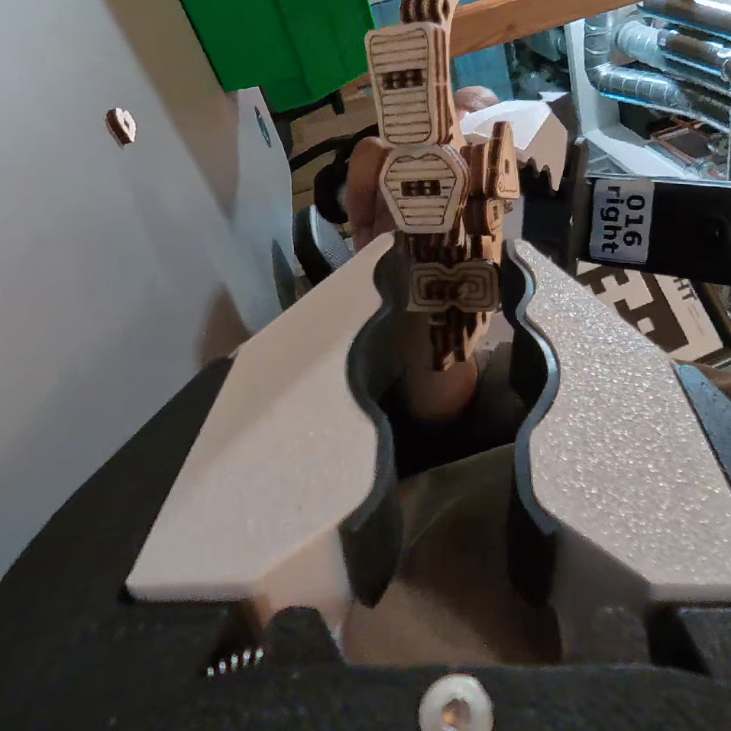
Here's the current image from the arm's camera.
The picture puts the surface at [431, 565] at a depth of thirty-three centimetres.
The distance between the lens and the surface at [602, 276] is eighty-two centimetres.
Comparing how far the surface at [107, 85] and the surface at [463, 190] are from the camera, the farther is the surface at [107, 85].
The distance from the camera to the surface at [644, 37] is three hundred eleven centimetres.
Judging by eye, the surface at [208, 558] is seven centimetres from the camera.
